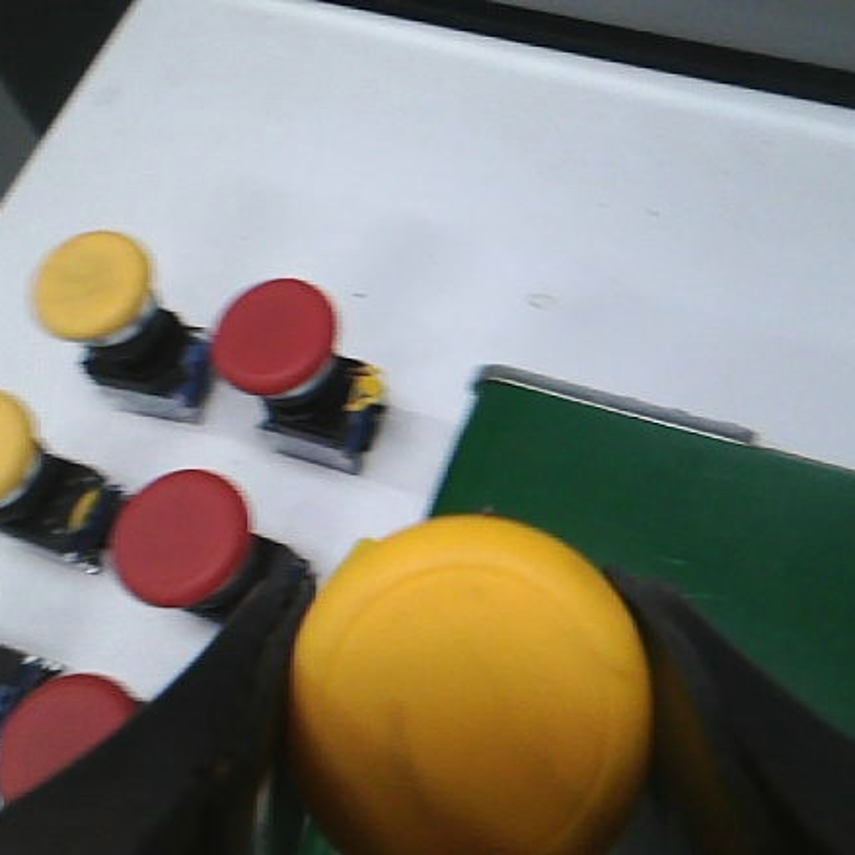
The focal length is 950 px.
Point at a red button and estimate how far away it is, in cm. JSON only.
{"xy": [71, 711], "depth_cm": 24.1}
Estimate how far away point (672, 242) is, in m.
0.364
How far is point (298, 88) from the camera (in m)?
0.412
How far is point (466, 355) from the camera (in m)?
0.354
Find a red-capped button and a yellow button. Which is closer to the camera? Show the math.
Red-capped button: pixel (279, 330), depth ~ 27.8 cm
Yellow button: pixel (474, 711), depth ~ 9.7 cm
Compare the depths: 9.7 < 27.8
Answer: yellow button
